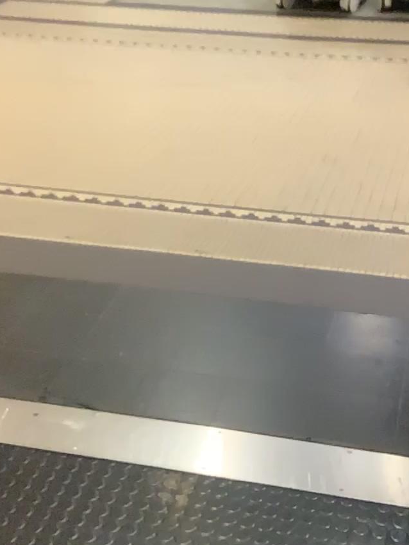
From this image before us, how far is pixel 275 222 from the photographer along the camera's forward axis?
3.34 m

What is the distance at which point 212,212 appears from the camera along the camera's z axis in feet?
11.2

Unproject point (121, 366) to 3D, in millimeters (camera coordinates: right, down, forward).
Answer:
(-201, 226, 2539)

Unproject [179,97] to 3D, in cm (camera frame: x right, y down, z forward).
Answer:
(-12, -80, 467)

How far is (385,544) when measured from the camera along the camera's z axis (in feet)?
6.45

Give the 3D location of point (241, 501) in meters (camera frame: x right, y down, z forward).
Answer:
(0.07, 0.44, 2.07)

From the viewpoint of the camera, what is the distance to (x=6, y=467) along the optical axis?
2177 millimetres

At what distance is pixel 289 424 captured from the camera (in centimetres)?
231

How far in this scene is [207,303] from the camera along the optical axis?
2853 millimetres

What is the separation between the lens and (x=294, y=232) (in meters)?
3.27

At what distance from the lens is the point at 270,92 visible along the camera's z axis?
4.75 metres

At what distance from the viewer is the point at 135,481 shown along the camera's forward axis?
2.13 meters
